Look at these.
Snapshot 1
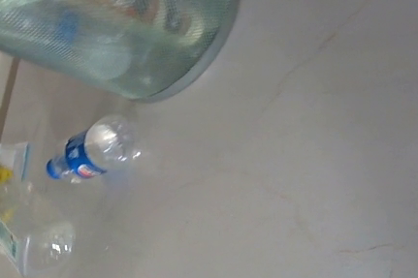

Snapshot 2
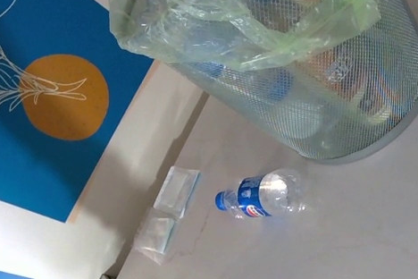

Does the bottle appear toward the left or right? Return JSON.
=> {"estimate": "right"}
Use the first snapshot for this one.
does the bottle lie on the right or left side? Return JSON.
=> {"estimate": "left"}
